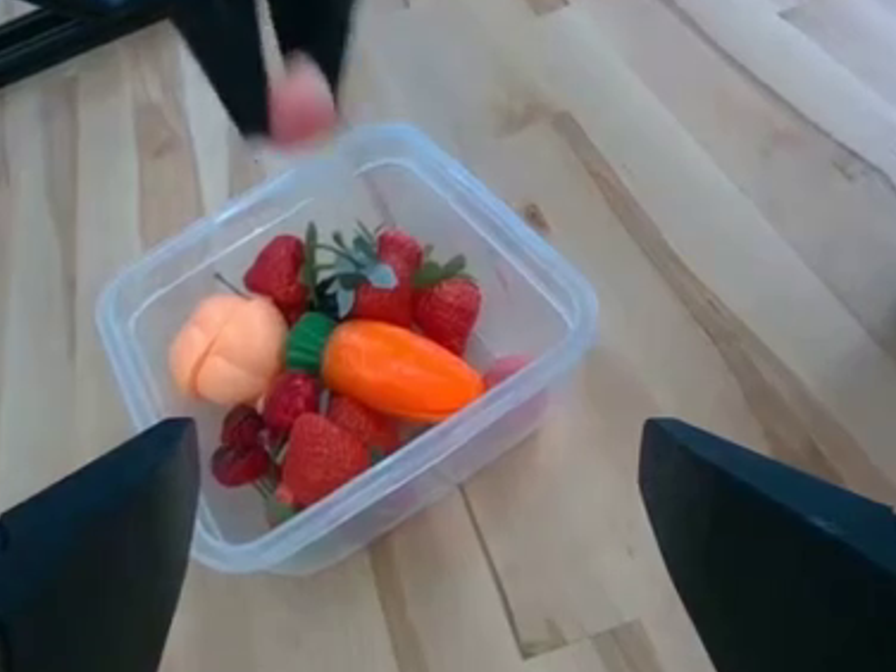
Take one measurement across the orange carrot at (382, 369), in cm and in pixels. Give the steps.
Real span ≈ 3.4 cm
Edges: (367, 403), (401, 330)
Span in the image = √((401 − 367)² + (403 − 330)²) = 81 px
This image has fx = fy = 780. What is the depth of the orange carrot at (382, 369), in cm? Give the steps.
Distance from the camera = focal length × real span ÷ span in the image = 780 × 3.4 ÷ 81 = 32.7 cm
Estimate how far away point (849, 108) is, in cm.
38.3
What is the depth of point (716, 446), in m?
0.095
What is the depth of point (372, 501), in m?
0.256
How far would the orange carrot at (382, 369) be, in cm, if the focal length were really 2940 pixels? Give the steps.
Distance from the camera = focal length × real span ÷ span in the image = 2940 × 3.4 ÷ 81 = 123.4 cm
